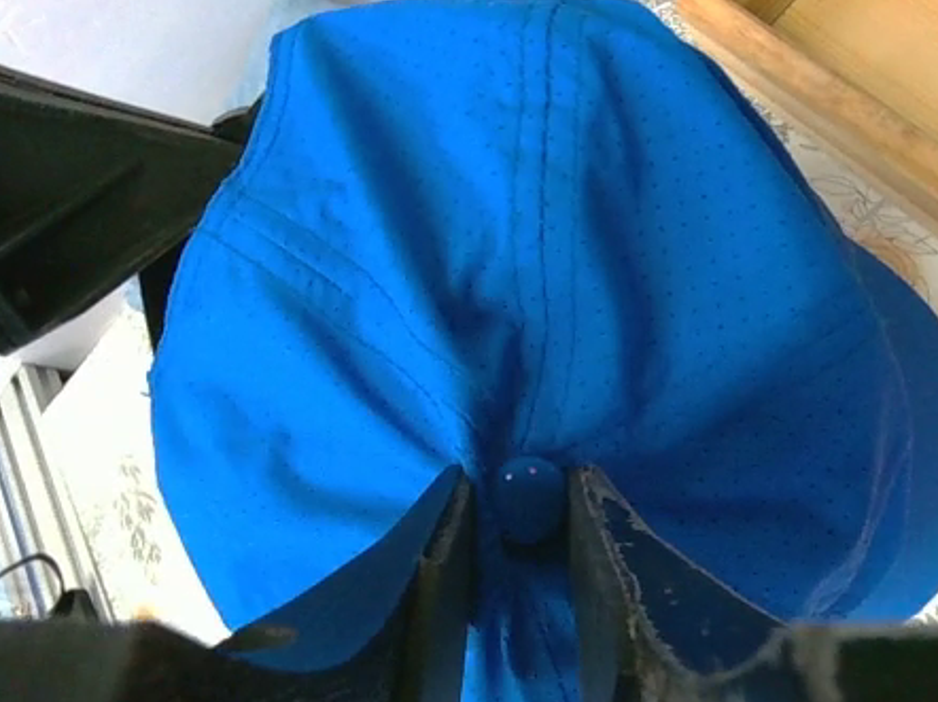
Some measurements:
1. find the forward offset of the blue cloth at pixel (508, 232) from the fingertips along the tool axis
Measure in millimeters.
38
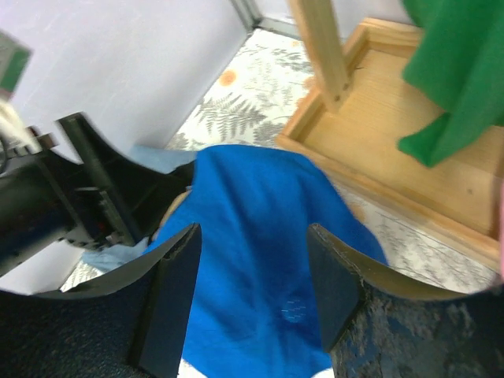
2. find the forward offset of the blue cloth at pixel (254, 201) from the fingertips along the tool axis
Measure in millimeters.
47
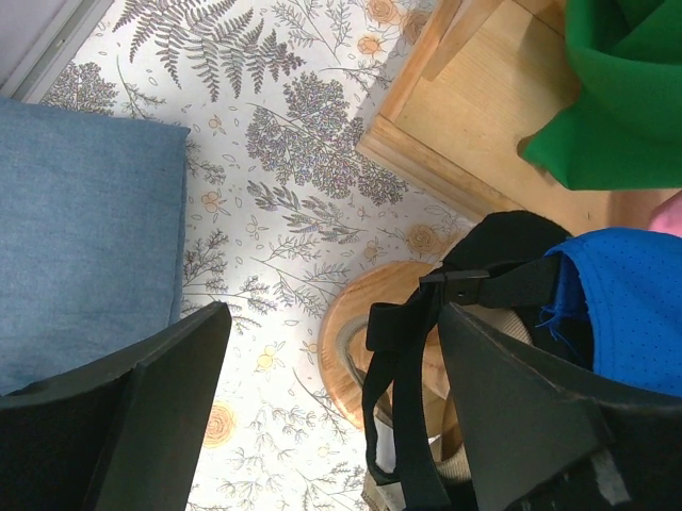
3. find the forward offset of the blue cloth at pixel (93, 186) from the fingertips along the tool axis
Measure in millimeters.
153
